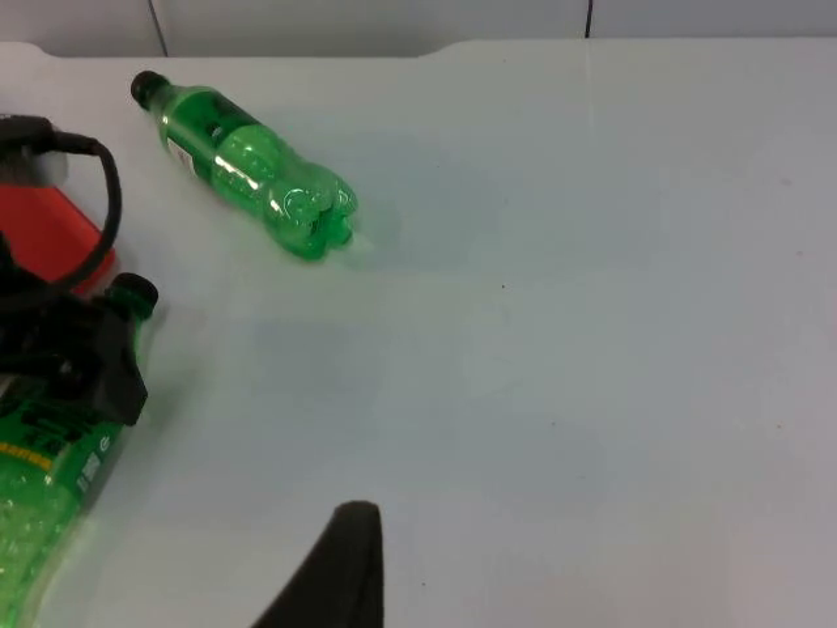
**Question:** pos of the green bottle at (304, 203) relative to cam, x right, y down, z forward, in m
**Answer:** (-0.074, -0.087, 0.521)

